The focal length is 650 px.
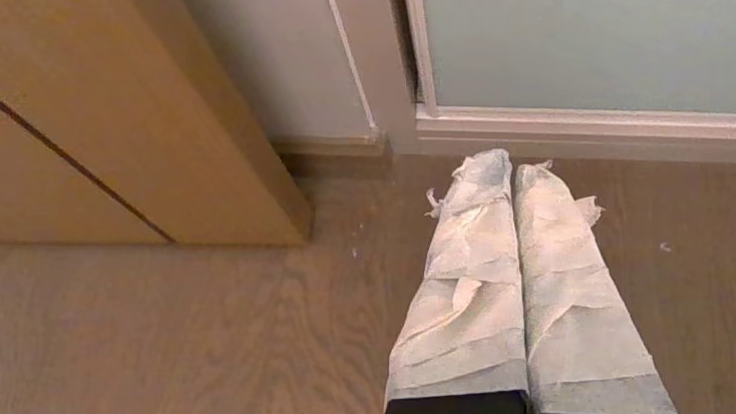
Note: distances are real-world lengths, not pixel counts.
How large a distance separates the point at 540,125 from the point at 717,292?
0.269 meters

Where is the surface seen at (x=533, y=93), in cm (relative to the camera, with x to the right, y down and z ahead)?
(18.1, -12.4, 69.5)

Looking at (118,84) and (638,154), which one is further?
(638,154)

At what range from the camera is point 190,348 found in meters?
0.756

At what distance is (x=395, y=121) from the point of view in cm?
74.1

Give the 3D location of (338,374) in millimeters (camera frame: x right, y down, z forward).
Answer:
(-30, 181, 716)

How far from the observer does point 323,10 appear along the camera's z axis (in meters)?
0.562

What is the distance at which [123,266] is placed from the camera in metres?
0.811

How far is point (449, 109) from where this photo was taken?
744 millimetres

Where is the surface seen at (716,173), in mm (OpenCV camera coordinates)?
(414, -40, 733)

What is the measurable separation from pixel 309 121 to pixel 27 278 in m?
0.396

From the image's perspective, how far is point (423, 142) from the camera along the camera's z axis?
0.781 m

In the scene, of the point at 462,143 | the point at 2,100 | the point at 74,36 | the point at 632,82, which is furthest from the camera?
the point at 462,143

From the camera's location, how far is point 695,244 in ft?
2.313

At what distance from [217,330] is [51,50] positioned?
1.297 ft

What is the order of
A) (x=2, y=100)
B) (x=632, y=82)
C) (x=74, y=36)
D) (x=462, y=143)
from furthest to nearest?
(x=462, y=143), (x=632, y=82), (x=2, y=100), (x=74, y=36)

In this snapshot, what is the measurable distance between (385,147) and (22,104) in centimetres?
37.1

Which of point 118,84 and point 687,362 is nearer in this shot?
point 118,84

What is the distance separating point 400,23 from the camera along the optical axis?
60.9cm

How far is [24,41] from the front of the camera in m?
0.441

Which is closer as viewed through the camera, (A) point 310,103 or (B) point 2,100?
(B) point 2,100

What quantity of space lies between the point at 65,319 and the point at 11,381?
0.085 metres

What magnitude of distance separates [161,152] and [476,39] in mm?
300
